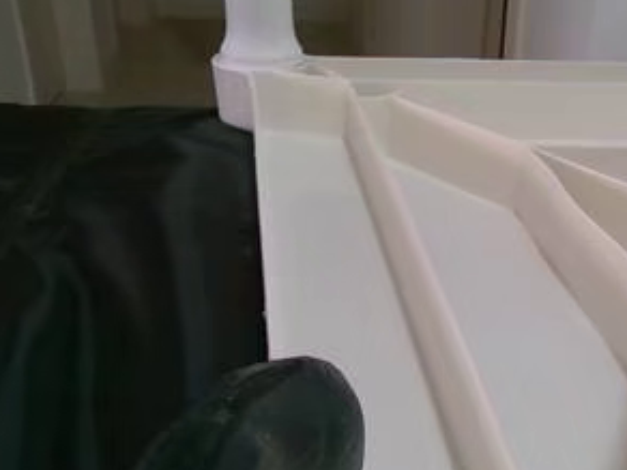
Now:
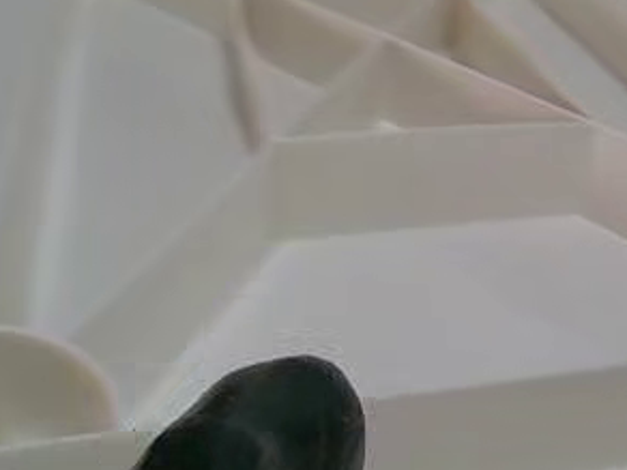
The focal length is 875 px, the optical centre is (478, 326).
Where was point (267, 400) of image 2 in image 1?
on the gripper
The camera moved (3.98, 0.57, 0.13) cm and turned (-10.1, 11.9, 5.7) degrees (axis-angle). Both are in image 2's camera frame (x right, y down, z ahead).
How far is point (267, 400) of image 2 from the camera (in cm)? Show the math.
Same point in image 1: it moves with the camera, so can't triangulate
Depth ≈ 8.1 cm
